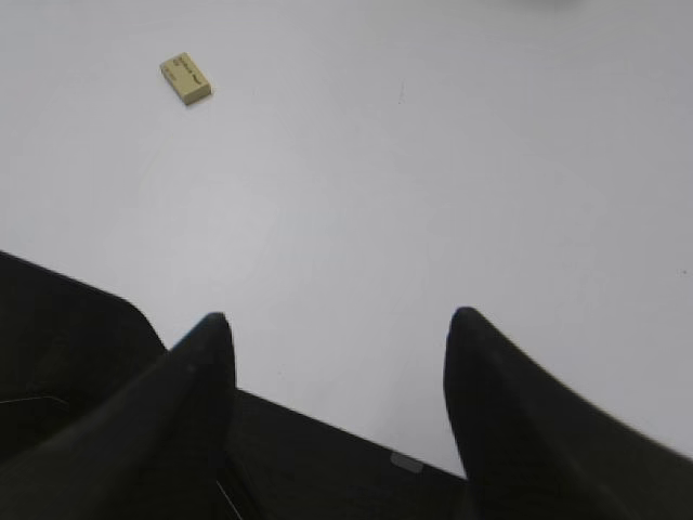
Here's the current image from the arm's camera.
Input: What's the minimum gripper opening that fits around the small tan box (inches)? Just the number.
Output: 0.8
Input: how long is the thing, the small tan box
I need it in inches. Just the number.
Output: 1.4
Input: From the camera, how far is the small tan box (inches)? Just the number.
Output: 14.4
